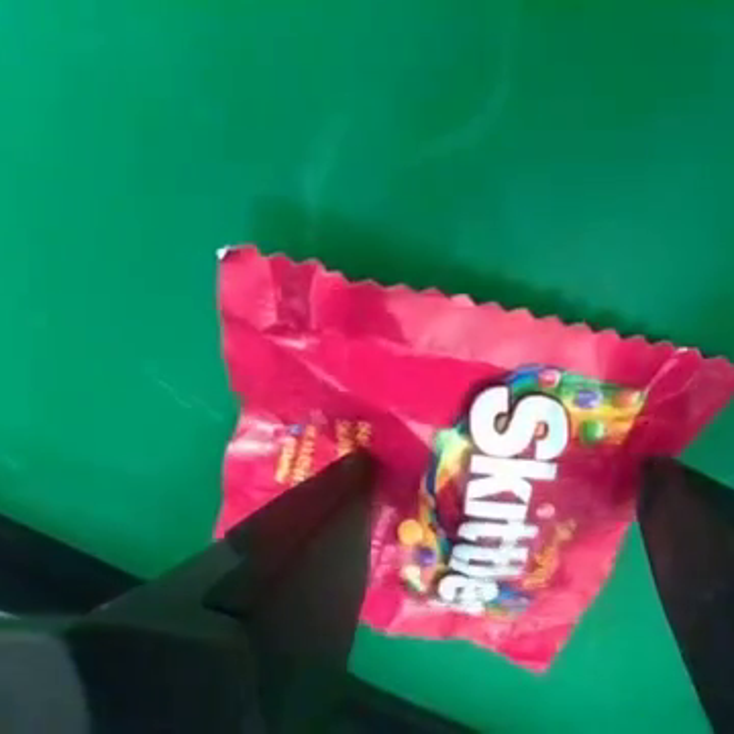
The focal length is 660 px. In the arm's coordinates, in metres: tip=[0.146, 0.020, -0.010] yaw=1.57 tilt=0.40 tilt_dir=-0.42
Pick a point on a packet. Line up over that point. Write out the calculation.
Packet: at (508, 408)
Spot straight below the gripper: (517, 488)
Error right in the image ≈ -0.002 m
Error up in the image ≈ 0.020 m
Image right, in the arm's axes = (cos(yaw), sin(yaw)) = (cos(1.57), sin(1.57)) = (0.001, 1.000)
Image up, in the arm's axes = (-sin(yaw), cos(yaw)) = (-1.000, 0.001)
Move = error right × image right + error up × image up = -0.002 × (0.001, 1.000) + 0.020 × (-1.000, 0.001) = (-0.020, -0.002) m
Target = tip + move = (0.146, 0.020) + (-0.020, -0.002) = (0.126, 0.018) m
Length of the move = √((-0.020)² + (-0.002)²) = 0.02010 m
Lined up before moving (within 0.02 m)? 0.02010 ≥ 0.02, so no
